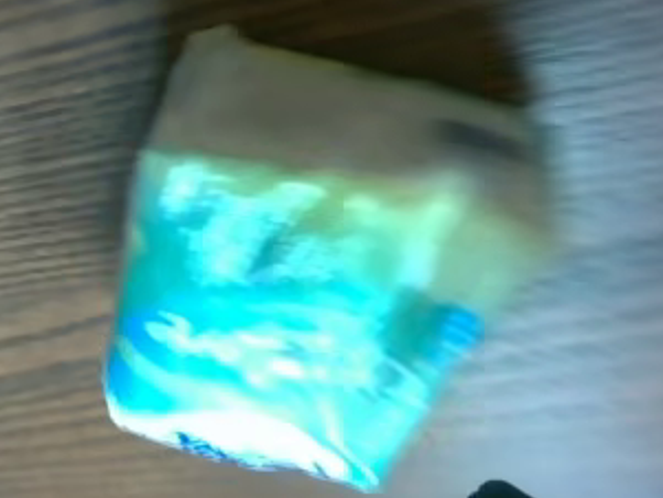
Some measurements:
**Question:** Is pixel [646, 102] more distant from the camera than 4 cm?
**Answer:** Yes.

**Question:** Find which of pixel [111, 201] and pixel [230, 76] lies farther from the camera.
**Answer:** Pixel [111, 201].

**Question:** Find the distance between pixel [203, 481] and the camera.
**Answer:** Approximately 19.4 cm.

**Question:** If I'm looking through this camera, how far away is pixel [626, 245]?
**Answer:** Approximately 12.1 cm.

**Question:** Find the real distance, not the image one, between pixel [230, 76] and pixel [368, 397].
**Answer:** Approximately 5.0 cm.

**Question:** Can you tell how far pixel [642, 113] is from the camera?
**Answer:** Approximately 10.3 cm.

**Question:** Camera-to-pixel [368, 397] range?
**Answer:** Approximately 10.7 cm.

